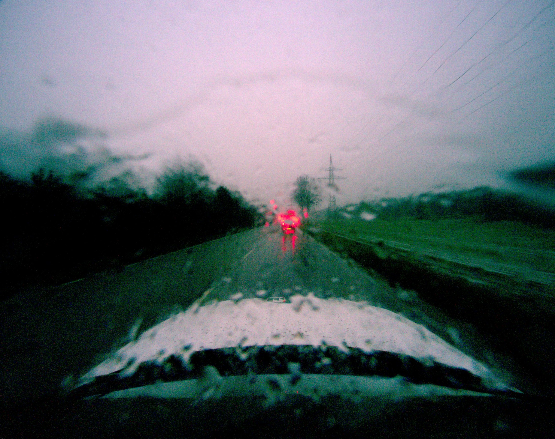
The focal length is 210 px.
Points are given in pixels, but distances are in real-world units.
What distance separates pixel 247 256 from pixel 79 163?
10.6 m

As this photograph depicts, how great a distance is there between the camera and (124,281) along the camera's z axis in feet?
17.4

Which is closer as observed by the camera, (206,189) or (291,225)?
(291,225)

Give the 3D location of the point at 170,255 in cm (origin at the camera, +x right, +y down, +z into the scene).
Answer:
(-519, 170, 969)

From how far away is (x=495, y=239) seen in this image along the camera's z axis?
2556cm

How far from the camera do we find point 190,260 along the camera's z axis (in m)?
8.02

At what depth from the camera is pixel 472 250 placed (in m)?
18.3

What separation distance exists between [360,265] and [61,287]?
26.9ft

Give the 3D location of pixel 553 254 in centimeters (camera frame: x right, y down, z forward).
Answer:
(2073, 276, 1581)

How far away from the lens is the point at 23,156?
28.0ft

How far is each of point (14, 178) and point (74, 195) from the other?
104 inches

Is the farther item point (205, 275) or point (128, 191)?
point (128, 191)

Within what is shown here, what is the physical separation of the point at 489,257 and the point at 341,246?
13068 mm

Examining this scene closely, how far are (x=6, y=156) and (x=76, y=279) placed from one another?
7.06 meters

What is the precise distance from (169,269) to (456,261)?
695 inches

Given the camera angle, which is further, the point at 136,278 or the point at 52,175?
the point at 52,175

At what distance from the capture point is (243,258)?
816cm

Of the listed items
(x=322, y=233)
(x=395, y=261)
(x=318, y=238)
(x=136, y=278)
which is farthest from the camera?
(x=322, y=233)

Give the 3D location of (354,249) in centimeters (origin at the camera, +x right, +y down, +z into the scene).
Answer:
(334, 141, 951)

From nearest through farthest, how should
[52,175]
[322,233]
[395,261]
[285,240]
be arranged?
[395,261]
[52,175]
[322,233]
[285,240]

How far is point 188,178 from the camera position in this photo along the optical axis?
23527 mm

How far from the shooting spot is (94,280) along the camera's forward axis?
5638mm

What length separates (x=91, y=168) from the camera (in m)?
11.0
